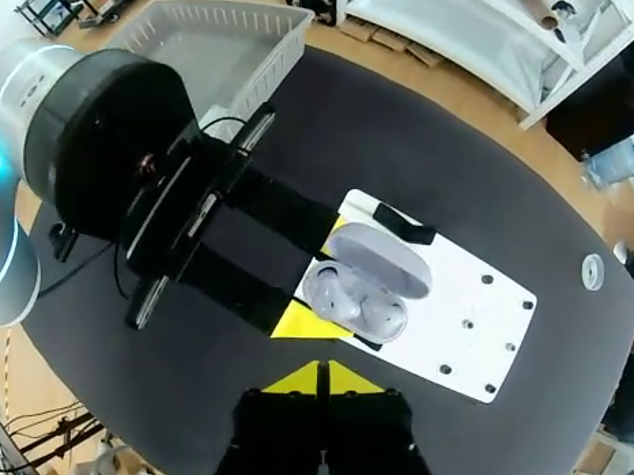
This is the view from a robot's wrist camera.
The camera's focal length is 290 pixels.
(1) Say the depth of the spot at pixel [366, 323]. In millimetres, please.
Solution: ~119 mm
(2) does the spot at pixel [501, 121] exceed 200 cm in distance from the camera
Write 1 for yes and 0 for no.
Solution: 0
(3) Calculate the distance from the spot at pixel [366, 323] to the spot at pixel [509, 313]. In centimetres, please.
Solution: ~29.6 cm
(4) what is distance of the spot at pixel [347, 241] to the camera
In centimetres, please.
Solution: ~11.3 cm
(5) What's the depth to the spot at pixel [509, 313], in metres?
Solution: ~0.301 m
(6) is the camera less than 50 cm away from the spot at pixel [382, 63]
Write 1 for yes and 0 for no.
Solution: 0
